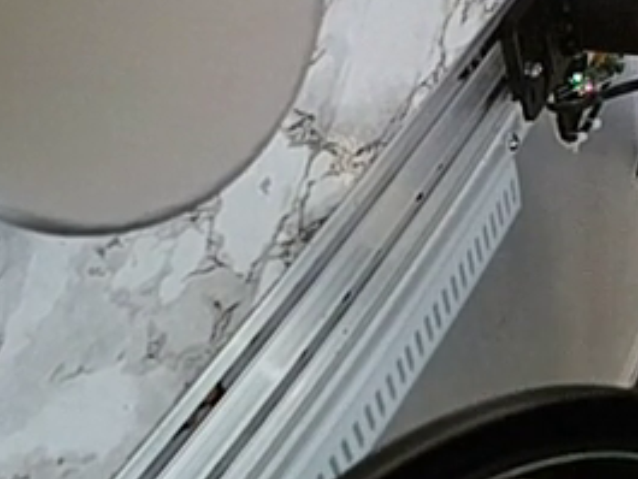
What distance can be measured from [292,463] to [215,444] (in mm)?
55

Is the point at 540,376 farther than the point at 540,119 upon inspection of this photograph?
Yes

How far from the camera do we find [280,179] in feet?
1.007

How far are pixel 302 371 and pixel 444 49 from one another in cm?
17.6

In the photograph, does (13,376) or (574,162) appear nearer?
(13,376)

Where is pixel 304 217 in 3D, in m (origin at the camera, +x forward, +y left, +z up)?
(0.323, 0.006, 0.009)

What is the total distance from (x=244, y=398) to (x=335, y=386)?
0.063 metres

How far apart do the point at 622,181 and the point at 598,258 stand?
8.3cm

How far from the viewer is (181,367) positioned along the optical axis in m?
0.277

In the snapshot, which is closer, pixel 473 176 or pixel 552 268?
pixel 473 176

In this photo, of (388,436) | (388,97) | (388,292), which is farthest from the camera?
(388,436)

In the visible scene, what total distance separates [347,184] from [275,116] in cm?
21.9

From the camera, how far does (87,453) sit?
248mm

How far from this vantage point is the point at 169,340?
10.66 inches

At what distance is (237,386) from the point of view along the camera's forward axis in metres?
0.307

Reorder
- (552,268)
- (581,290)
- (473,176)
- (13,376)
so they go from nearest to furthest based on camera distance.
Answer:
(13,376), (473,176), (552,268), (581,290)

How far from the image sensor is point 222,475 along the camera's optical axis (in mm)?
307

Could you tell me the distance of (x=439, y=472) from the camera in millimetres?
81

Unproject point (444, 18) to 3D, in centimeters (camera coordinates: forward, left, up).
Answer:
(39.6, -6.4, 11.0)

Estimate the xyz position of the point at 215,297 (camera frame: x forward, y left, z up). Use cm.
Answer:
(28.6, 3.7, -2.1)

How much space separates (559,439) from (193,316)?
0.206 metres

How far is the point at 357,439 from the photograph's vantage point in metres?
0.385

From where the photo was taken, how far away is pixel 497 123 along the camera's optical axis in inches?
18.22
